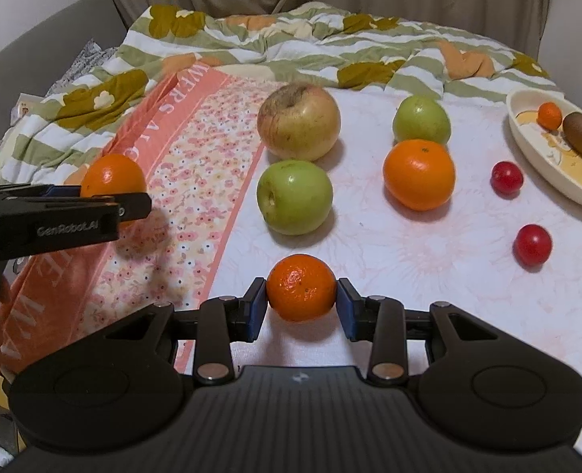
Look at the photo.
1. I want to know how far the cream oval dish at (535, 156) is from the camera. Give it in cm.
approx. 20.3 cm
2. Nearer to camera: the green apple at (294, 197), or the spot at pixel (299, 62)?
the green apple at (294, 197)
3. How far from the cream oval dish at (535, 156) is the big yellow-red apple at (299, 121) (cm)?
approx. 22.4 cm
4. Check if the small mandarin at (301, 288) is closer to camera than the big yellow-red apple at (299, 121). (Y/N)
Y
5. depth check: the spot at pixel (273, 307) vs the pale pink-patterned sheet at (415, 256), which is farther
the pale pink-patterned sheet at (415, 256)
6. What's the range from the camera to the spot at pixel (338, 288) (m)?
approx. 0.134 m
